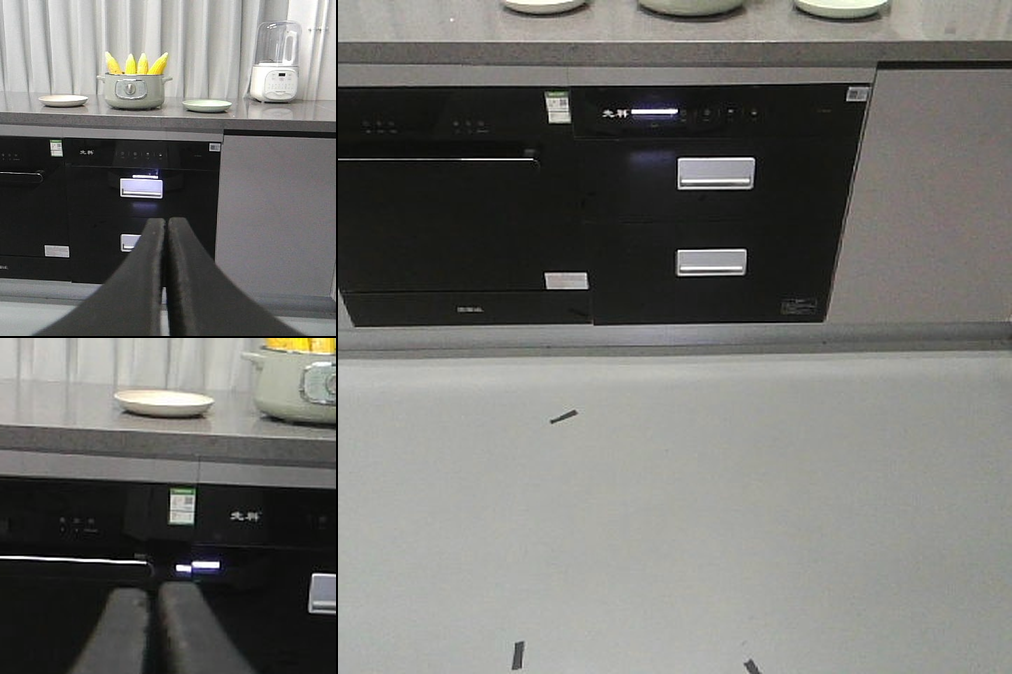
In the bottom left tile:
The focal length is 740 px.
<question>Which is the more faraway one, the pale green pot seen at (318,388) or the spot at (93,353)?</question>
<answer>spot at (93,353)</answer>
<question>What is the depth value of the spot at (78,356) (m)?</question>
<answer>1.80</answer>
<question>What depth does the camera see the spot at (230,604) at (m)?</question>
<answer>1.33</answer>
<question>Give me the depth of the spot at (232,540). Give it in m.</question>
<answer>1.29</answer>
